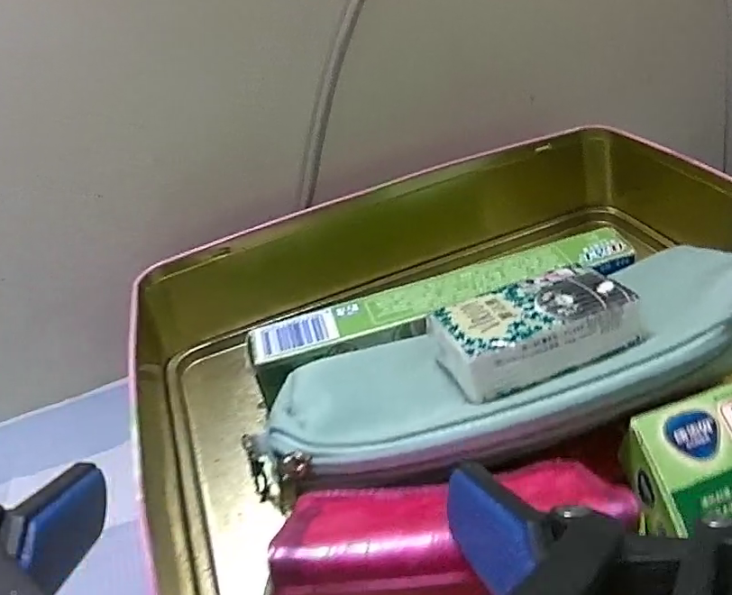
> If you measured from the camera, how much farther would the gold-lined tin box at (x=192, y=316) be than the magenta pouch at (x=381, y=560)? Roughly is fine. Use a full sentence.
The camera's distance to the gold-lined tin box at (x=192, y=316) is greater than its distance to the magenta pouch at (x=381, y=560) by 0.21 meters.
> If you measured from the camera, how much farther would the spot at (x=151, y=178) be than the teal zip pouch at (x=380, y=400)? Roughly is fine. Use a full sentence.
The camera's distance to the spot at (x=151, y=178) is greater than its distance to the teal zip pouch at (x=380, y=400) by 0.10 meters.
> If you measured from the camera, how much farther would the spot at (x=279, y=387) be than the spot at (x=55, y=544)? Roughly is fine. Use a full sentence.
The camera's distance to the spot at (x=279, y=387) is greater than its distance to the spot at (x=55, y=544) by 0.20 meters.
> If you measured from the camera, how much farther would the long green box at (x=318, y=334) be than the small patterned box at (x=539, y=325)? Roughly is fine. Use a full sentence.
The camera's distance to the long green box at (x=318, y=334) is greater than its distance to the small patterned box at (x=539, y=325) by 0.07 meters.
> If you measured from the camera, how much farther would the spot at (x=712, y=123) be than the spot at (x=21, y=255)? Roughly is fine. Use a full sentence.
The camera's distance to the spot at (x=712, y=123) is greater than its distance to the spot at (x=21, y=255) by 0.16 meters.
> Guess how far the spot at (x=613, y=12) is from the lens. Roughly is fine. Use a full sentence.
The picture puts the spot at (x=613, y=12) at a depth of 0.41 meters.
